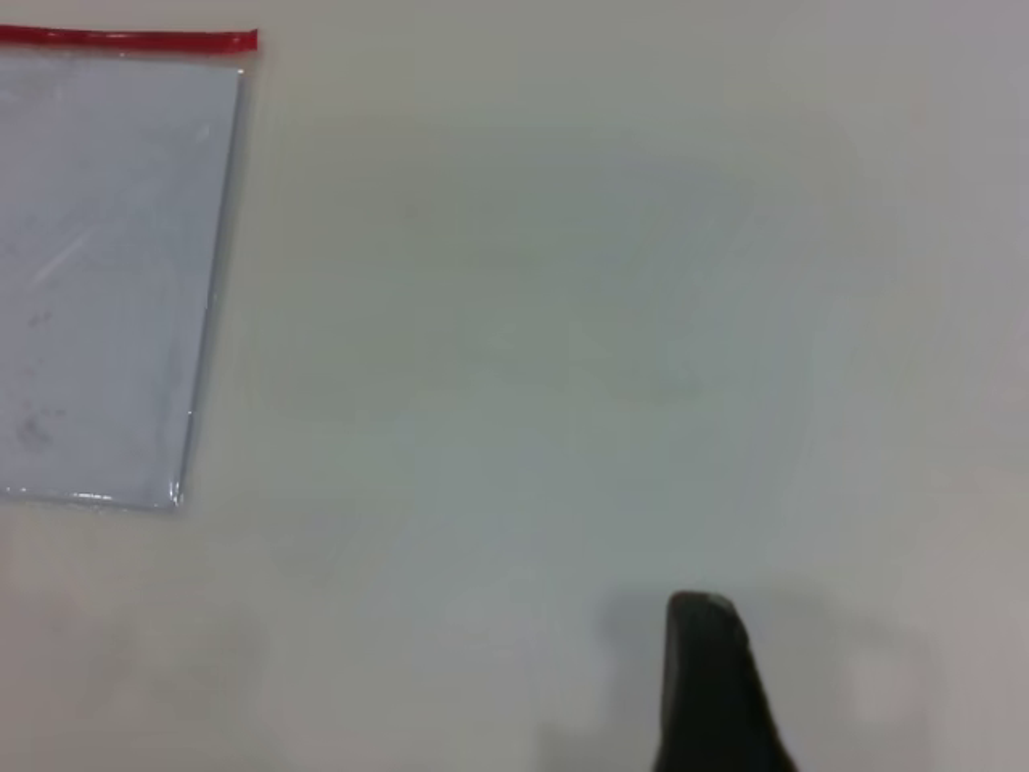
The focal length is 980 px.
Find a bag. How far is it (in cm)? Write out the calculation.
Location: (97, 274)
Opposite edges: (120, 505), (129, 32)
Size in the image = √((129 − 120)² + (505 − 32)²) = 473 px
Actual size ≈ 23.8 cm
Depth = focal length × actual size / size in the image = 980 × 23.8 / 473 = 49.3 cm
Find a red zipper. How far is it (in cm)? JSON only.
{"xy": [129, 37], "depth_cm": 49.4}
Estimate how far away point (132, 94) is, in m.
0.488
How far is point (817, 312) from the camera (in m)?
0.455
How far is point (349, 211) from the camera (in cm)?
47.1
